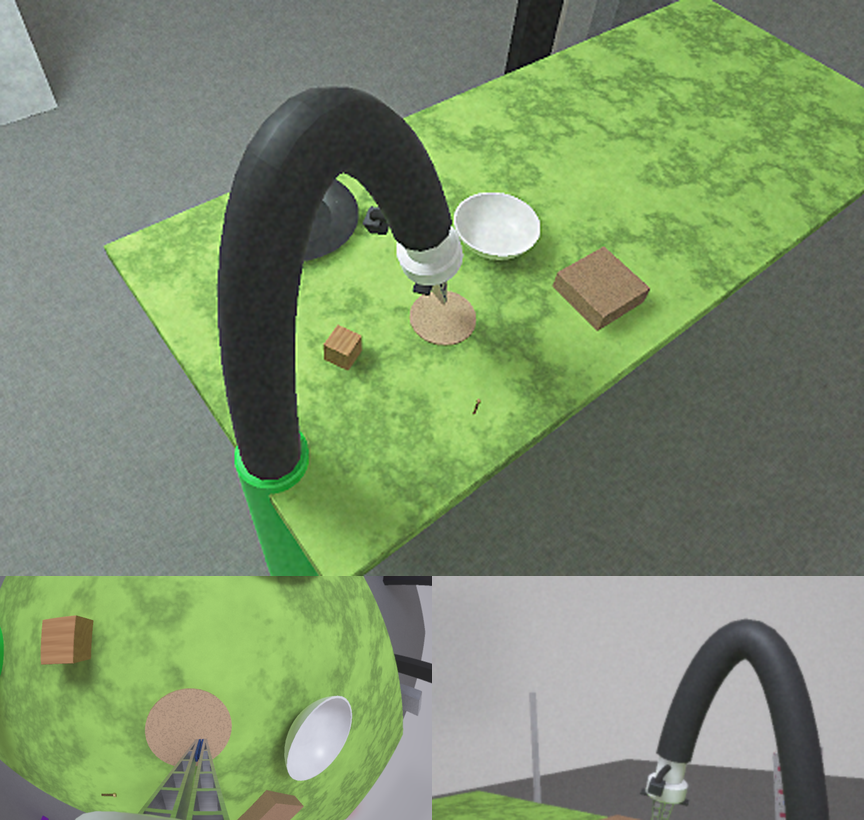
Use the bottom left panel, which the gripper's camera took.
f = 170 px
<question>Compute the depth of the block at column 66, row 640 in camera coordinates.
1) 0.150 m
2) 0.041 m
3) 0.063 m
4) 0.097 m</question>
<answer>4)</answer>
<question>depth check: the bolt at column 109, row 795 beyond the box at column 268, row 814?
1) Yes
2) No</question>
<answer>2)</answer>
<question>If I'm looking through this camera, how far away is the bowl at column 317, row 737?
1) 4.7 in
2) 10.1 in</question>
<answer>2)</answer>
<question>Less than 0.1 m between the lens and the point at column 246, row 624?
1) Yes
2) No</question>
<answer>2)</answer>
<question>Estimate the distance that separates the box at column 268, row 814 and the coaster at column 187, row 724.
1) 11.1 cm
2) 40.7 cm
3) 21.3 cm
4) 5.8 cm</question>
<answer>3)</answer>
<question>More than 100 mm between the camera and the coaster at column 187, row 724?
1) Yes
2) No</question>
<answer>1)</answer>
